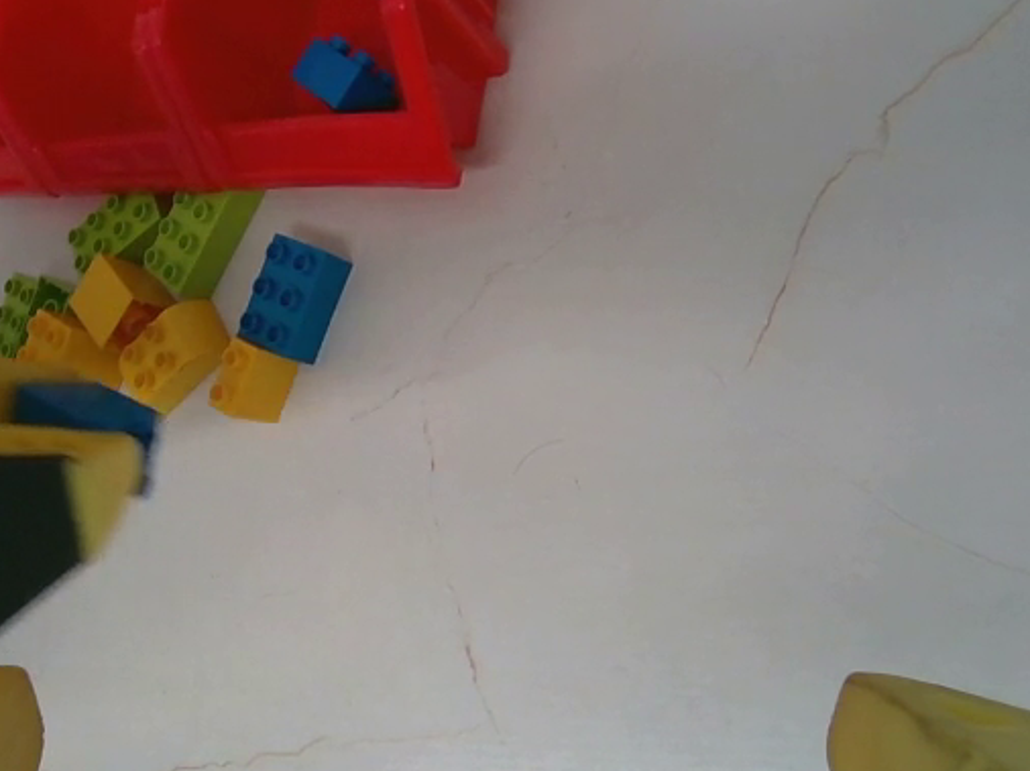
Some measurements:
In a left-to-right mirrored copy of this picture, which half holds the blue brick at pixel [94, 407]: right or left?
right

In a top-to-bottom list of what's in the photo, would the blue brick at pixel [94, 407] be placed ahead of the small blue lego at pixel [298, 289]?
no

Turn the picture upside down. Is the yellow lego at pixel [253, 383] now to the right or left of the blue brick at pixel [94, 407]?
left

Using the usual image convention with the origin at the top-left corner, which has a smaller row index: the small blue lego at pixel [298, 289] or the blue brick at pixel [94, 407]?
the small blue lego

